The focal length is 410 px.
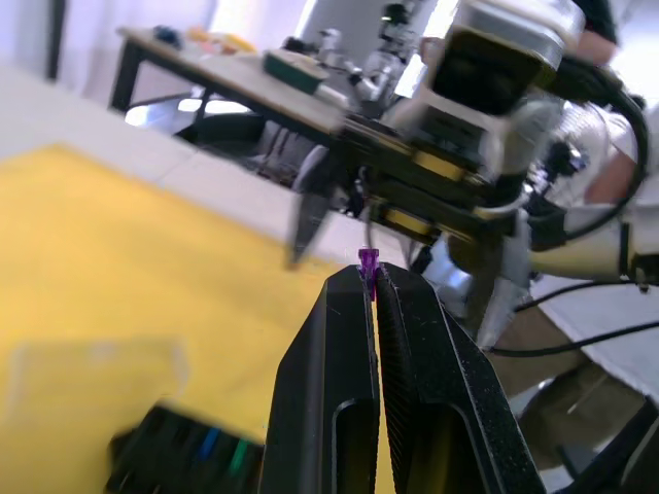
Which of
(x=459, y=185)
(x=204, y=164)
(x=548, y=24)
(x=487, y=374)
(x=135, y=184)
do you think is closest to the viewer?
(x=487, y=374)

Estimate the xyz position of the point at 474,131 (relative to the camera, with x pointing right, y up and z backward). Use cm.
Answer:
(6.1, 4.6, -16.6)

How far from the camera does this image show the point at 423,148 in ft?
0.56

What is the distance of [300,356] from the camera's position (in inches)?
2.53

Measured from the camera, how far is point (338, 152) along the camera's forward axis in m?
0.18

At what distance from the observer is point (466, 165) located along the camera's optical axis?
168mm

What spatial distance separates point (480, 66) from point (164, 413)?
23.0 cm

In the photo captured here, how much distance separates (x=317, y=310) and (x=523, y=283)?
0.11 meters

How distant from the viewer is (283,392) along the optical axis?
0.06 meters

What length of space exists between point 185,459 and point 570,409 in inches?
41.65

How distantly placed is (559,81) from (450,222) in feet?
0.24

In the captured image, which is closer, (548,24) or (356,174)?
(548,24)

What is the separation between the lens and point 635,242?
0.31m

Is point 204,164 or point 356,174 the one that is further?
point 204,164

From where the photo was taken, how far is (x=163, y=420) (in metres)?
0.22

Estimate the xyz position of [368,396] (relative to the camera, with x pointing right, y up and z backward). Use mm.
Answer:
(6, -22, -57)

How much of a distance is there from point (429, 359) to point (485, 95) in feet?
0.43

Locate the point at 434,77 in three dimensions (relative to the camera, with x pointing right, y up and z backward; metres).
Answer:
(0.044, 0.068, -0.165)

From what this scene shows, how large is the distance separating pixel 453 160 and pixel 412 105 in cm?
3.0

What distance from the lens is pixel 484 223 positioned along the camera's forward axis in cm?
18.4

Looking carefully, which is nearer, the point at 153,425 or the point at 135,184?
the point at 153,425

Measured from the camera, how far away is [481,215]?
0.596ft

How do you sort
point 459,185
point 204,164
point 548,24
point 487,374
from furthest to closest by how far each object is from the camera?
point 204,164
point 459,185
point 548,24
point 487,374
